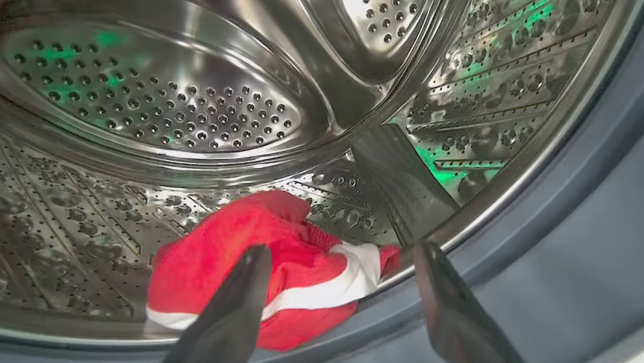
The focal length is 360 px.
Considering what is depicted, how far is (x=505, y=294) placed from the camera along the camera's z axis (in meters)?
0.138

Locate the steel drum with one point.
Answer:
(160,100)

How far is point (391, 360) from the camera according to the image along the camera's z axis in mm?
155

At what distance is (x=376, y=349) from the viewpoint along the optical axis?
0.161 m

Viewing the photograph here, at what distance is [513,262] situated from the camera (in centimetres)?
14.3
